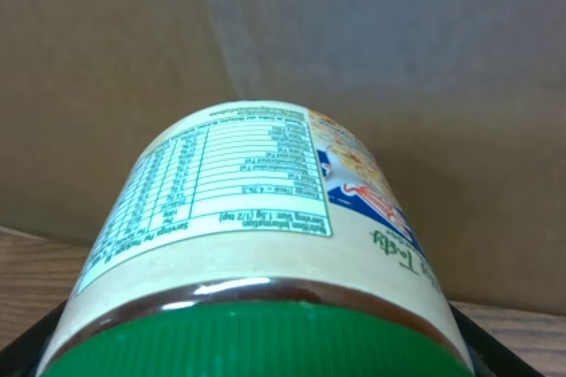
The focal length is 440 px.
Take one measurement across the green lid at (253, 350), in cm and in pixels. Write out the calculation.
Real size ≈ 5.1 cm
Edges: (71, 350), (444, 350)
Apparent size = 444 - 71 = 373 px
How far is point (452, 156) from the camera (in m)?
0.176
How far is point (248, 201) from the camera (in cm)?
7.2
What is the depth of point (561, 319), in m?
0.202
